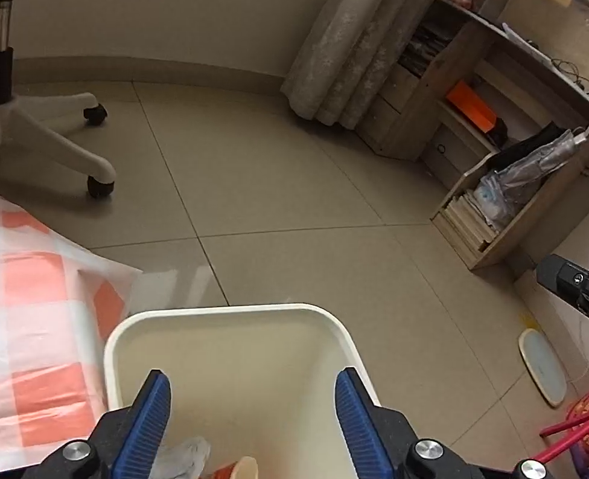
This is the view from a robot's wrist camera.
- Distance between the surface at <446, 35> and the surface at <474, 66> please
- 0.6 feet.
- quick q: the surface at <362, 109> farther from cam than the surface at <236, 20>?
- Yep.
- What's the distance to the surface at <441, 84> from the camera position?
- 4.3 feet.
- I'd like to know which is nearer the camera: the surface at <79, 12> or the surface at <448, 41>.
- The surface at <79, 12>.
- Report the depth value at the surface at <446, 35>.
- 3.9 feet.
